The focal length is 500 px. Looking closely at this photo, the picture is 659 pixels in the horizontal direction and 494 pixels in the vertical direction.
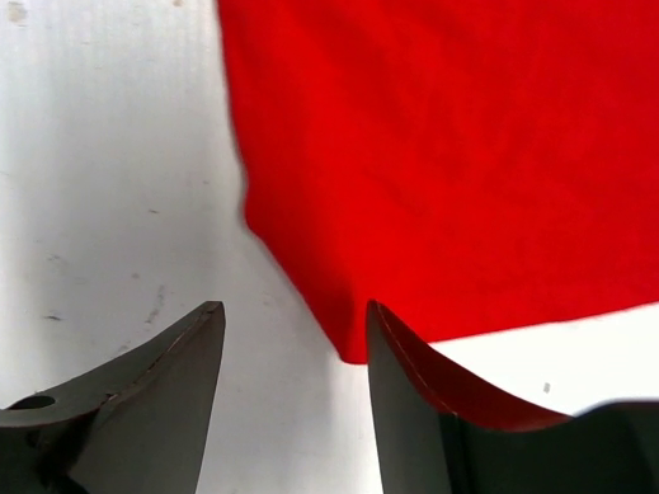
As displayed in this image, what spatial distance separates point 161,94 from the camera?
160 millimetres

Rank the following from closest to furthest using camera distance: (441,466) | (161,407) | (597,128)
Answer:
(441,466)
(161,407)
(597,128)

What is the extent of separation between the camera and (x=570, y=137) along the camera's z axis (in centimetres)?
18.2

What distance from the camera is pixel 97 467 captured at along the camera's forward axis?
6.2 centimetres

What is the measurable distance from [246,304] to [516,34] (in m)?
0.13

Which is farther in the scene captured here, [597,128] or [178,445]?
[597,128]

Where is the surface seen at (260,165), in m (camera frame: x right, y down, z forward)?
(-0.023, -0.027, 0.169)

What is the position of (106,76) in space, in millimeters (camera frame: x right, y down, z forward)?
(-71, -54, 156)

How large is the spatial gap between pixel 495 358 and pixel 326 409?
0.236 ft

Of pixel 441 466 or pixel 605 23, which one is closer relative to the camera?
pixel 441 466

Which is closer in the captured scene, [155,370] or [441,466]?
[441,466]

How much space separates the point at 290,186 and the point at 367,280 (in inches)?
1.78

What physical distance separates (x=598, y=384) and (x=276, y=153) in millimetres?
168

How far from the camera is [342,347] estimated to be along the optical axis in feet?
0.62

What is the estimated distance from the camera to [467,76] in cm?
17.1

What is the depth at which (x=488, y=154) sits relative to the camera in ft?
0.59

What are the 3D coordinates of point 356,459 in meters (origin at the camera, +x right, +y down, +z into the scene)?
(0.011, 0.090, 0.209)

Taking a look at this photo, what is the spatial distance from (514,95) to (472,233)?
0.05 m

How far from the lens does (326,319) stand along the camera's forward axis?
0.611 ft

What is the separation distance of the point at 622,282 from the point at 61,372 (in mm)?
221

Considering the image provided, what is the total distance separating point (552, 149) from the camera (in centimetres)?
18.2

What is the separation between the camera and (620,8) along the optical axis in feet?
0.56

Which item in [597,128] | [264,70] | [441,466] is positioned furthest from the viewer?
[597,128]
